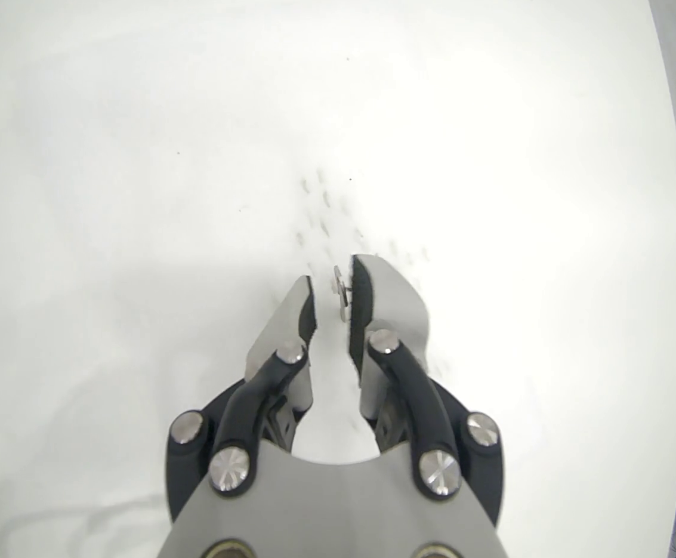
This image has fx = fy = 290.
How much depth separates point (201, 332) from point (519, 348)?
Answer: Approx. 4.6 centimetres.
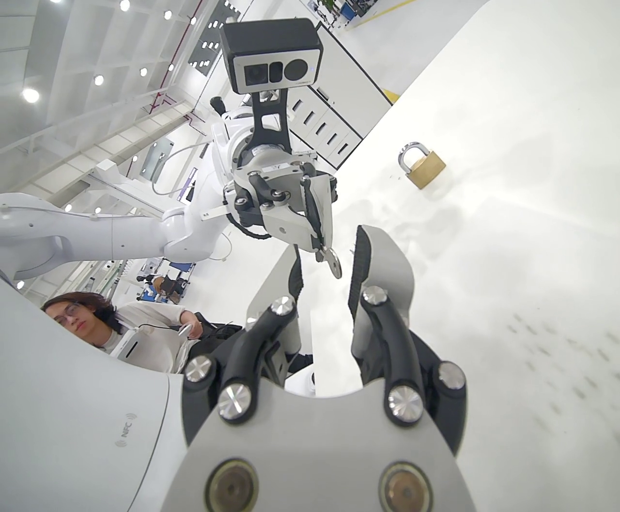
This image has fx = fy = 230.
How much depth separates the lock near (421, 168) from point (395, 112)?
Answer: Approx. 18.7 centimetres.
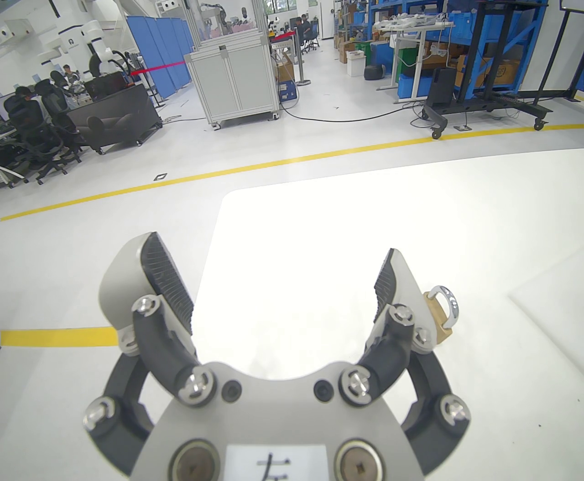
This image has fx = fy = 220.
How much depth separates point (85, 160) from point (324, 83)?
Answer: Approx. 57.2 centimetres.
